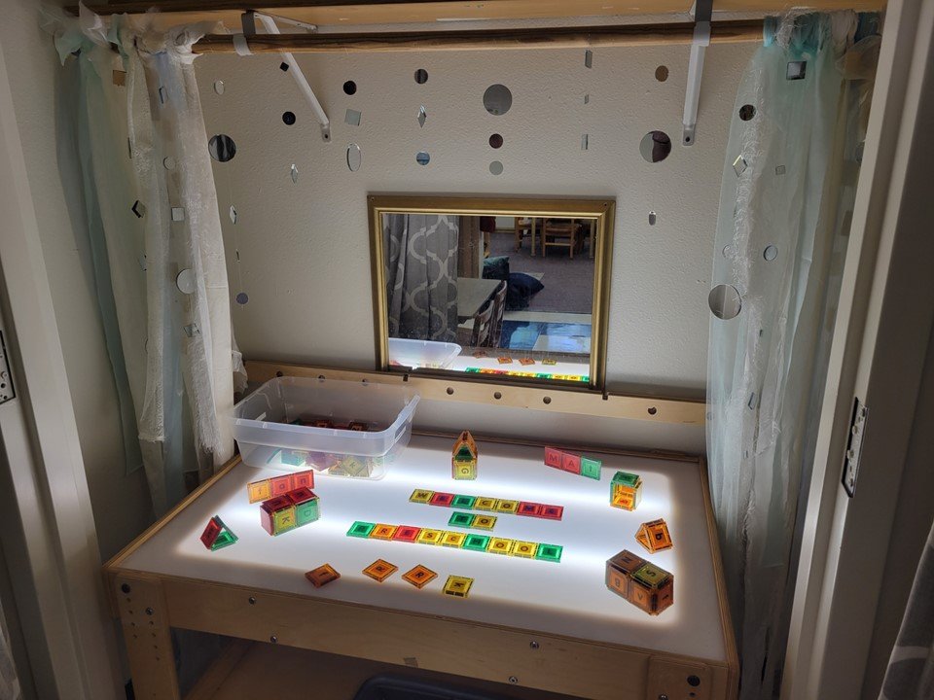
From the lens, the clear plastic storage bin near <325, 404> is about 241 centimetres away.
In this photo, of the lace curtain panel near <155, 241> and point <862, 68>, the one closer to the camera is point <862, 68>.
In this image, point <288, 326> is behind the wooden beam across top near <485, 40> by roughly 61 centimetres.
